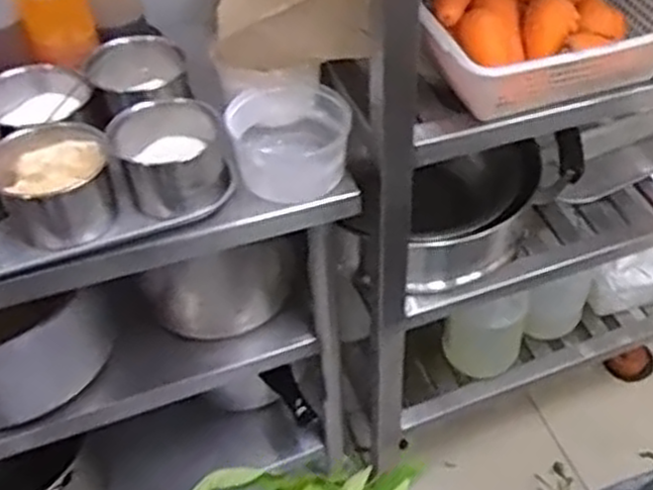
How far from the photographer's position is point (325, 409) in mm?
1331

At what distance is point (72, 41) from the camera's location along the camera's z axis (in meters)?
1.014

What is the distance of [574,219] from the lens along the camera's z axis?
1325mm

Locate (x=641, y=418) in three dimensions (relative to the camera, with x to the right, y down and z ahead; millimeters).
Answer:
(678, 373, 1606)

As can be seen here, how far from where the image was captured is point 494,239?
3.875 ft

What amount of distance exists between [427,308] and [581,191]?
14.64 inches

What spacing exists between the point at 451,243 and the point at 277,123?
324mm

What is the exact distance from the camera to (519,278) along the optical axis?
1.209 metres

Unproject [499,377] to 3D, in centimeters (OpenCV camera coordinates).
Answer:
(32.4, 24.4, 142.6)

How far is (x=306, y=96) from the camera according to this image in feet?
3.334

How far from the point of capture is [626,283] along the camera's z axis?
143.8 cm

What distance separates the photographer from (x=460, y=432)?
1.598 m

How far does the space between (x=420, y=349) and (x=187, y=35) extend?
680mm

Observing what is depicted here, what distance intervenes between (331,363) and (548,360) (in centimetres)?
46.9

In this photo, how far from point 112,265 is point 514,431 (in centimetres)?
97.9

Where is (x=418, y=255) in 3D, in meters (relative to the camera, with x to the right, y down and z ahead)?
(0.142, 0.014, 1.163)

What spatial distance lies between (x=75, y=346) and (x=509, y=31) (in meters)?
0.694

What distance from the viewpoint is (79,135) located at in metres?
0.937
